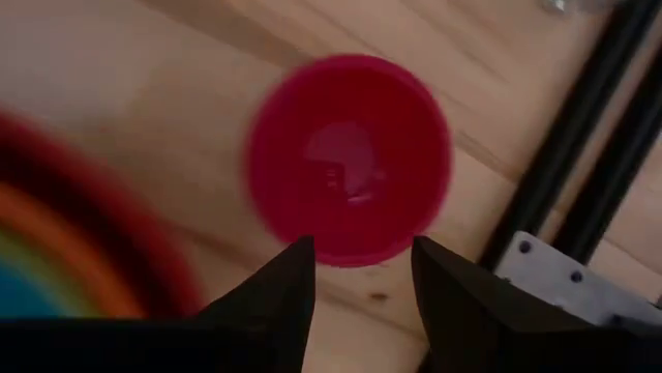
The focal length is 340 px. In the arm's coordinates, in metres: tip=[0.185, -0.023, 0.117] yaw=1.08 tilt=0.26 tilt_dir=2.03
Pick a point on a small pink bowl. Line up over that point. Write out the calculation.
Small pink bowl: pixel (350, 161)
Where the gripper would land: (325, 195)
Gap right in the image ≈ 0.016 m
Gap up in the image ≈ 0.020 m
Image right, in the arm's axes = (cos(yaw), sin(yaw)) = (cos(1.08), sin(1.08)) = (0.471, 0.882)
Image up, in the arm's axes = (-sin(yaw), cos(yaw)) = (-0.882, 0.471)
Move = gap right * image right + gap up * image up = 0.016 * (0.471, 0.882) + 0.020 * (-0.882, 0.471) = (-0.010, 0.024) m
New position = tip + move = (0.185, -0.023) + (-0.010, 0.024) = (0.175, 0.001) m
Distance to move = sqrt((-0.010)^2 + 0.024^2) = 0.026 m
Lined up to begin with (within 0.02 m)? 0.026 >= 0.02, so no
